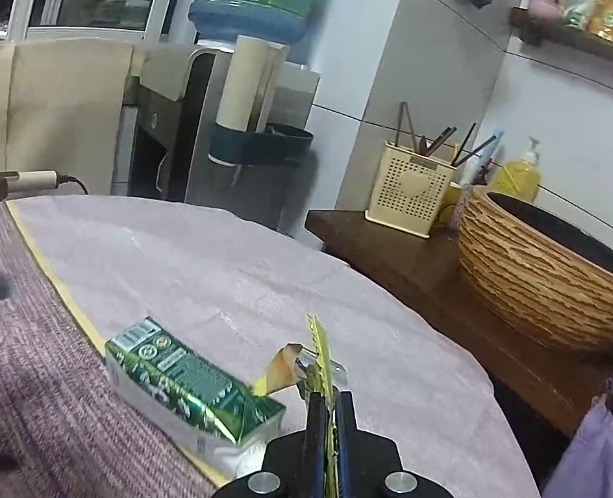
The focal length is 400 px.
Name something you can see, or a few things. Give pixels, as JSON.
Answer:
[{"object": "wrapper", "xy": [328, 376]}]

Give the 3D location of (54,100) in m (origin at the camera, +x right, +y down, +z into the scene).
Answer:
(-0.602, -0.377, 0.775)

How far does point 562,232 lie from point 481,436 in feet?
1.890

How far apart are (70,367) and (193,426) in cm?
12.9

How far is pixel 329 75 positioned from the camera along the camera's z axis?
30.55 inches

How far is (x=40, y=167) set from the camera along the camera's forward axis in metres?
0.822

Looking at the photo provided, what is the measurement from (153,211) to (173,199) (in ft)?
0.762

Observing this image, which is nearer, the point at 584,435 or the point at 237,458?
the point at 237,458

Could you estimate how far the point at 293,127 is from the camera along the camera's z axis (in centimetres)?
81.4

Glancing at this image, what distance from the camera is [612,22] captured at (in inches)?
21.59

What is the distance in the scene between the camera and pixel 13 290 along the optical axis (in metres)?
0.313

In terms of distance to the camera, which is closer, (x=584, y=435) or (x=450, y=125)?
(x=584, y=435)

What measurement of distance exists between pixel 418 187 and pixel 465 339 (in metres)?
0.345

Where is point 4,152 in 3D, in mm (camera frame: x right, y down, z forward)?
(-725, -261, 744)

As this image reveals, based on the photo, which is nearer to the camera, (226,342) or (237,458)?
(237,458)

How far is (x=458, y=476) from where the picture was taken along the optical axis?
0.828 ft

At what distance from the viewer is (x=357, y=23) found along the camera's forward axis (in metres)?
0.704

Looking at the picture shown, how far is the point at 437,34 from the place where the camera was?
27.72 inches
